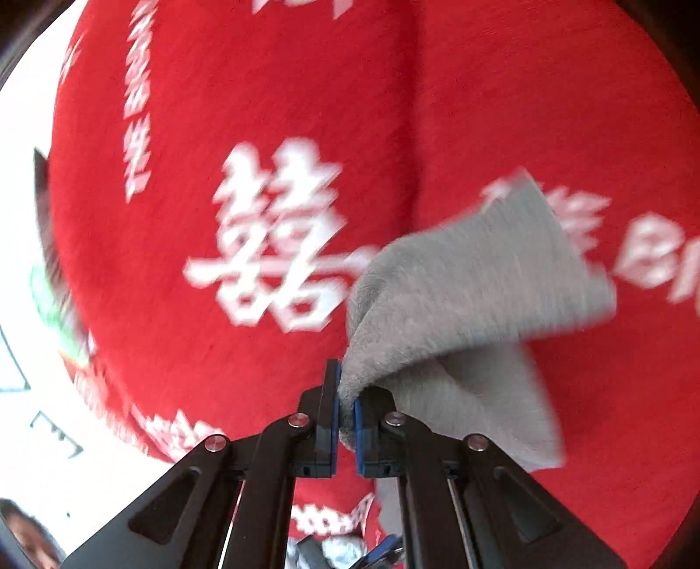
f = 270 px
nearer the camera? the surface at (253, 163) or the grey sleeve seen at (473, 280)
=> the grey sleeve seen at (473, 280)
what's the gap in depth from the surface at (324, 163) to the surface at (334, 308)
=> ~6.3 cm
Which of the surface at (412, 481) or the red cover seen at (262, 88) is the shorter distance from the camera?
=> the surface at (412, 481)
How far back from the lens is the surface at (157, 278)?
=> ~28.4 cm
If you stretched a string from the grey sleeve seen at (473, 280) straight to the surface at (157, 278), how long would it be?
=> ~34.3 cm
